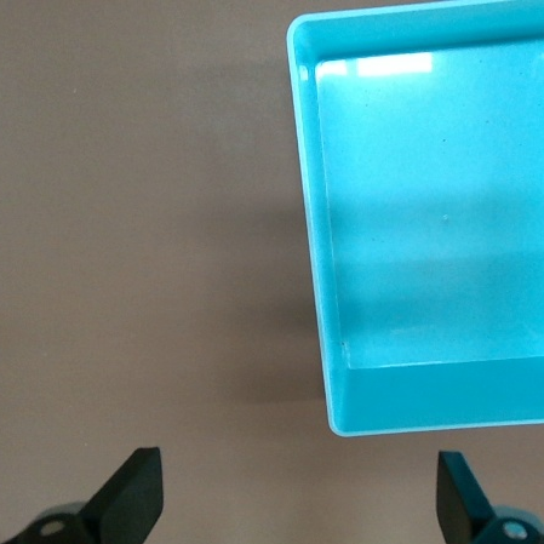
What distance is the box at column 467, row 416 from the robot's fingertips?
26.8 cm.

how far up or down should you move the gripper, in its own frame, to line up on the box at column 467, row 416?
7.2 cm down.

